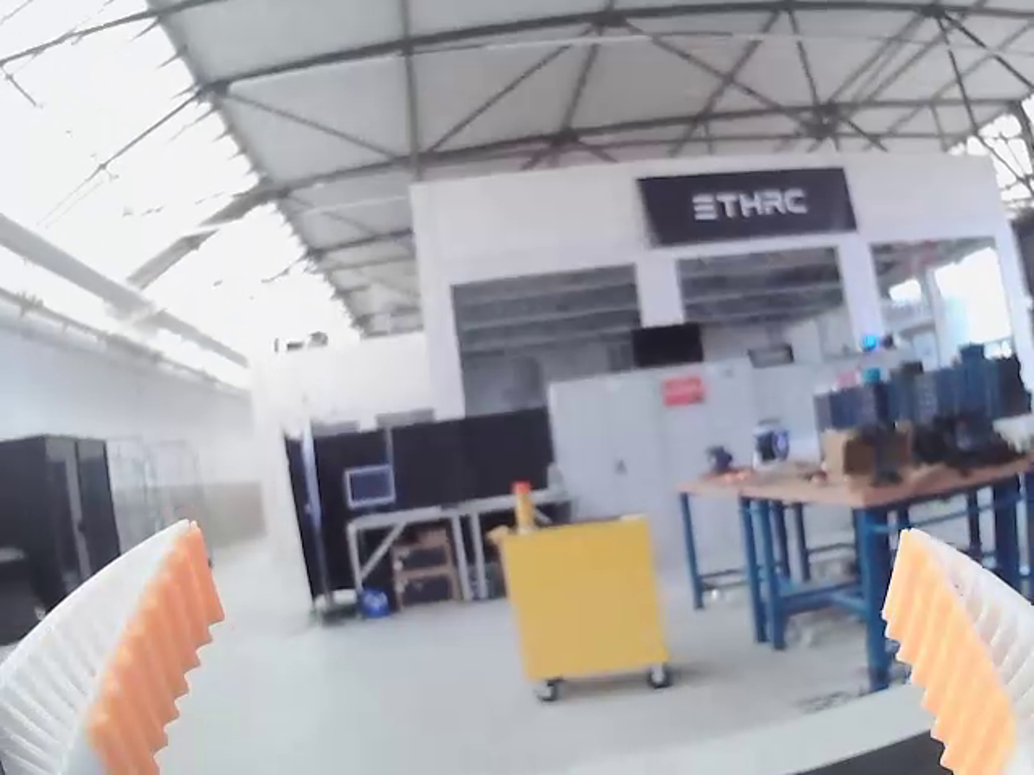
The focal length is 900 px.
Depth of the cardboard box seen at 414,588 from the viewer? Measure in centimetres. 708.0
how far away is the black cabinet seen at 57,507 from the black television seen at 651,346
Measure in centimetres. 503.8
